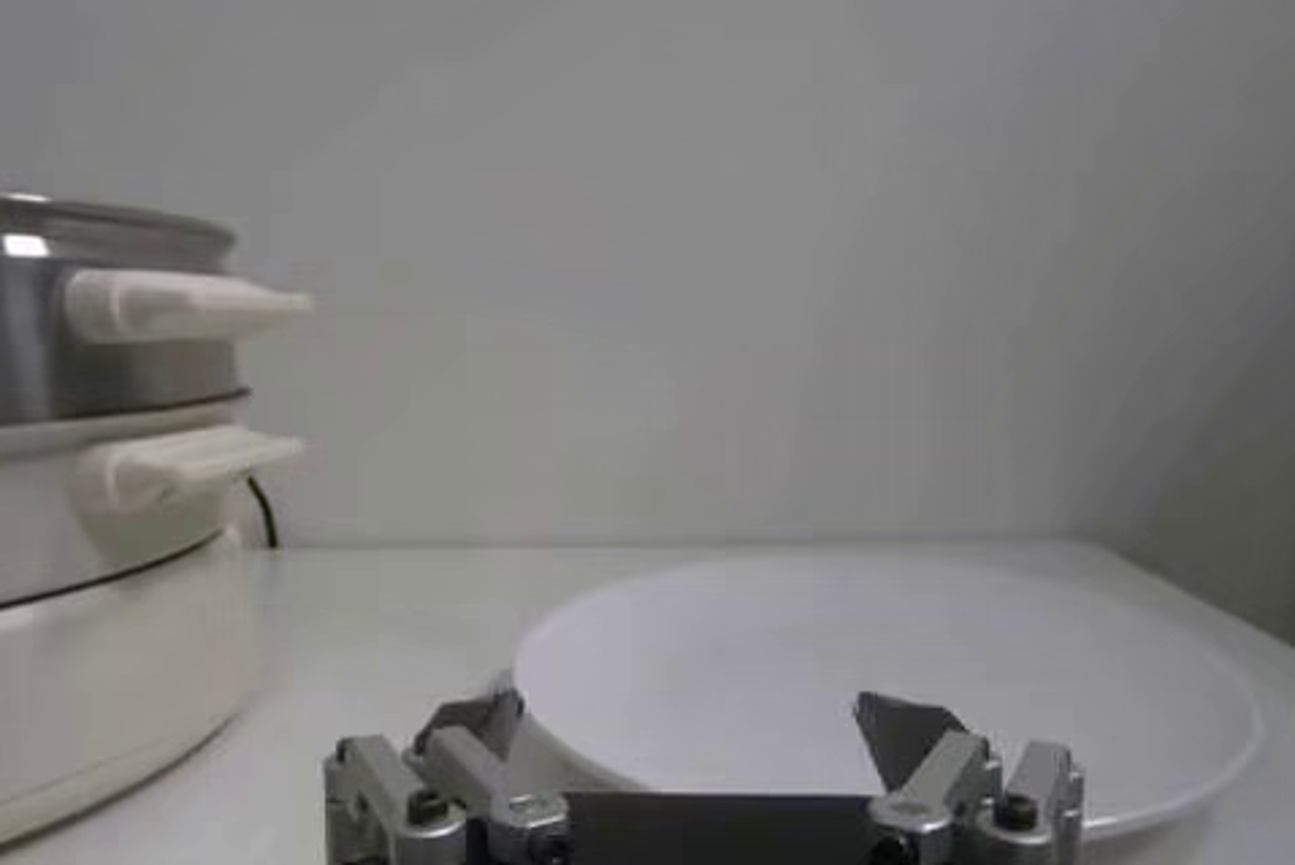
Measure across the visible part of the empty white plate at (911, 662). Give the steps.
True size ≈ 30.8 cm
Opposite edges: (529, 630), (1264, 714)
Apparent size = √((1264 − 529)² + (714 − 630)²) = 740 px
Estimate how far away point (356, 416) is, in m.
0.70
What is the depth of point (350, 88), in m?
0.65
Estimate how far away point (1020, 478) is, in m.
0.72
